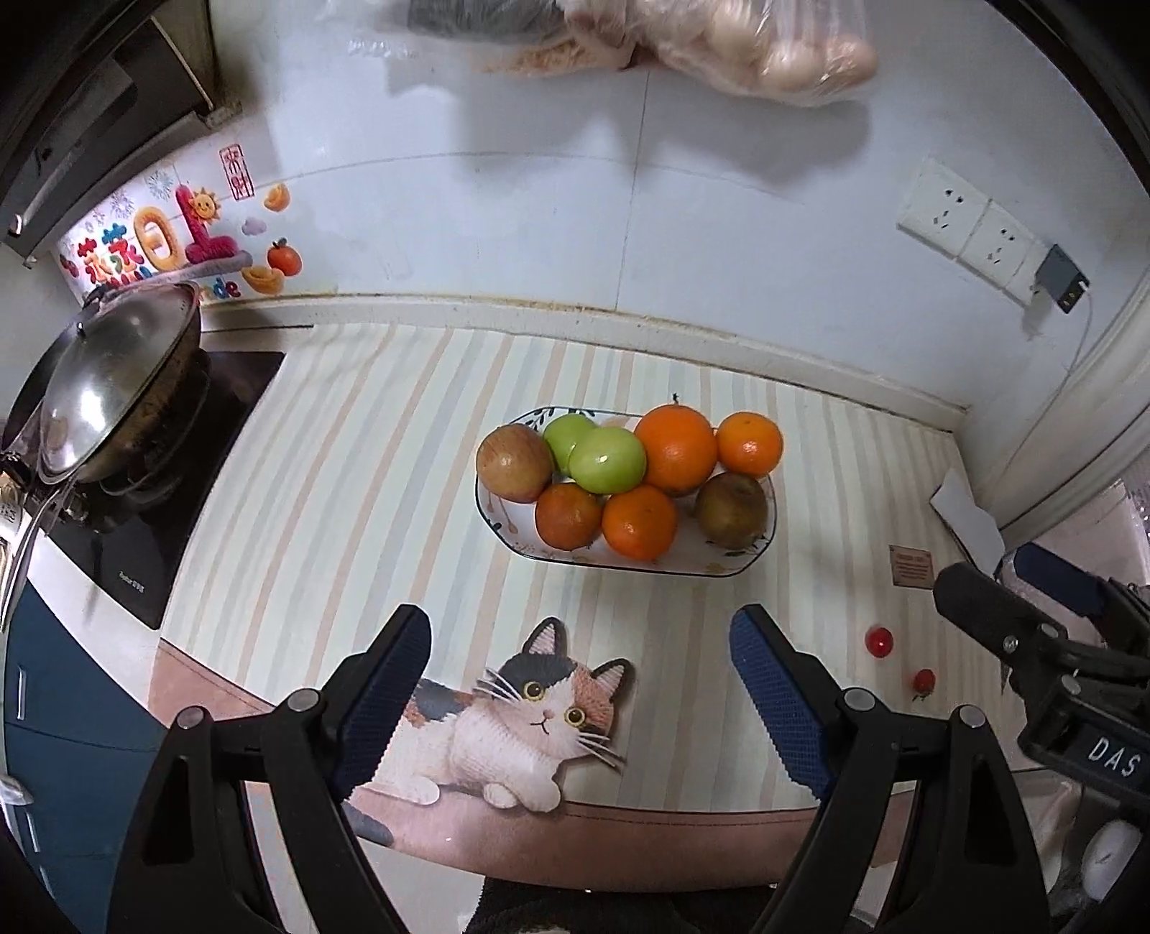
> With only rightward moves allowed in the camera's view, which of the reddish apple @ (514, 462) or the brownish fruit @ (732, 509) should be moved to close the gap between them?
the reddish apple
> Which way, right or left in the image, would the reddish apple @ (514, 462) be shoved if the brownish fruit @ (732, 509) were pushed straight into it?
left
